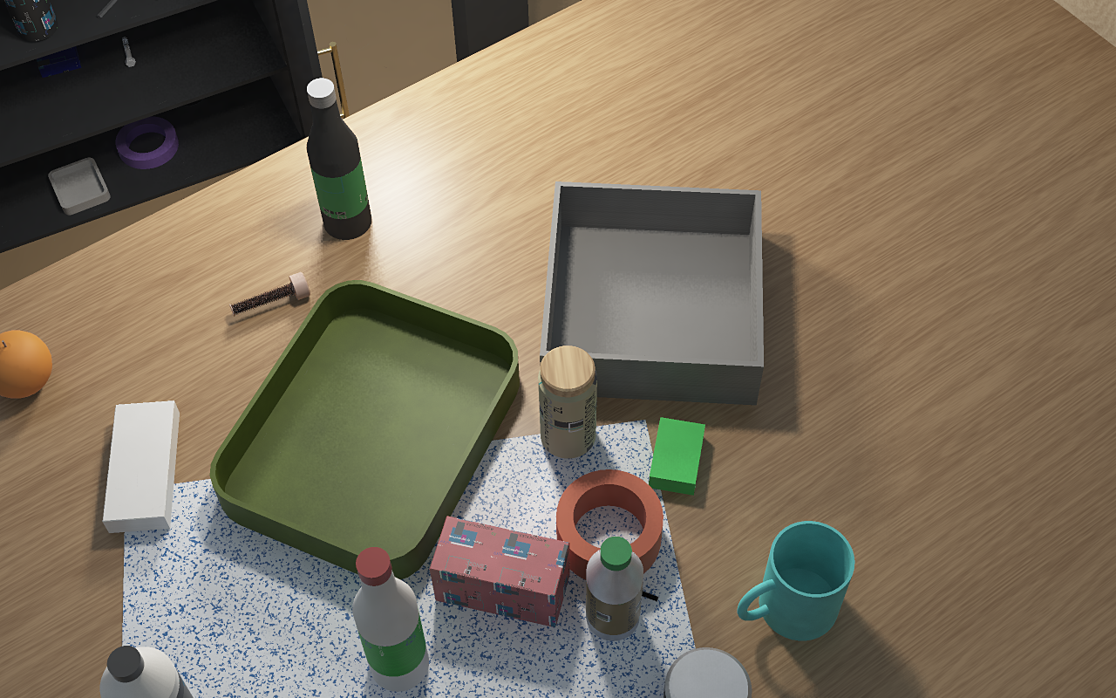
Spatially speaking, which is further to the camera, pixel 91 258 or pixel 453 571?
pixel 91 258

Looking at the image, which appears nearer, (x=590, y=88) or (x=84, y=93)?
(x=590, y=88)

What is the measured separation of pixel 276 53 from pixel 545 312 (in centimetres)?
125.4

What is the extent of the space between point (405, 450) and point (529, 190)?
1.317ft

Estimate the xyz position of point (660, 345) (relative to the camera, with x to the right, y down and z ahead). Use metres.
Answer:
(0.119, -0.004, 1.675)

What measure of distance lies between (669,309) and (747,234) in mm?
150

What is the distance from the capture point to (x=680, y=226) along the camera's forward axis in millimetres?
1762

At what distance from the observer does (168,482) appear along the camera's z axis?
155.7 cm

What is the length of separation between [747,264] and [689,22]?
0.425 m

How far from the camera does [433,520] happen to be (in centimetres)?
150.0

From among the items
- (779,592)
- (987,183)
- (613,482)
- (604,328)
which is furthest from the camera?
(987,183)

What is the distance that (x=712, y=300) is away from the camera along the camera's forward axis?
5.612ft

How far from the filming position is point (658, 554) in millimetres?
1526

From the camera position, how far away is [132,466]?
156.2 cm

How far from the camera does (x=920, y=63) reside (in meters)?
1.932

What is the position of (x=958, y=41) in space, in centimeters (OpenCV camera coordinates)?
(54.2, -41.6, 195.5)

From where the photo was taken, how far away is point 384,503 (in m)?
1.561
